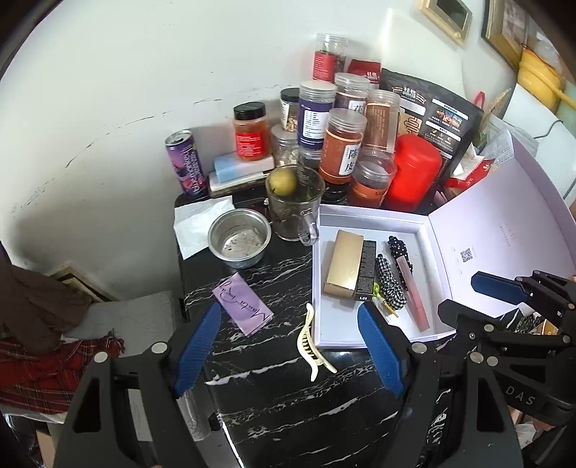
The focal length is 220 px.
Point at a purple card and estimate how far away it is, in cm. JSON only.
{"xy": [247, 309], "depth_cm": 30.4}
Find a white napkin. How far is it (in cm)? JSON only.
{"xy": [194, 218], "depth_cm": 38.7}
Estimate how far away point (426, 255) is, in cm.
35.9
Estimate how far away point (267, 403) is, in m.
0.244
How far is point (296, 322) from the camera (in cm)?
31.2
